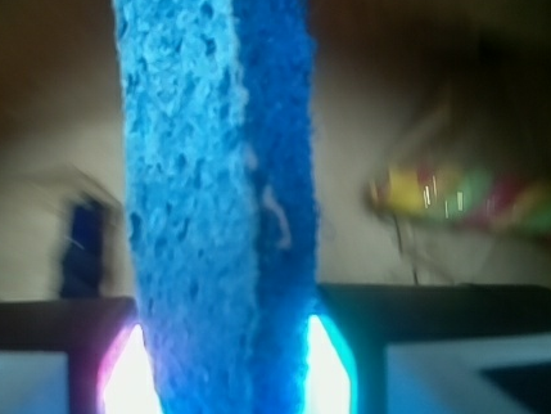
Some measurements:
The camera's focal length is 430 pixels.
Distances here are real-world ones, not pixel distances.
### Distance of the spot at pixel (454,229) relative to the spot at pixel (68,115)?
0.143 m

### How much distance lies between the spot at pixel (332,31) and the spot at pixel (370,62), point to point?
0.018 m

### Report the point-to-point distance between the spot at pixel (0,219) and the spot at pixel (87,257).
0.045 m

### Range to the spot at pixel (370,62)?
0.157 m

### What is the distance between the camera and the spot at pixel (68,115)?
0.145 m

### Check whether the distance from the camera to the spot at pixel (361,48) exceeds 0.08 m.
yes

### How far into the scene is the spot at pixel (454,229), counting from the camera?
0.155 m

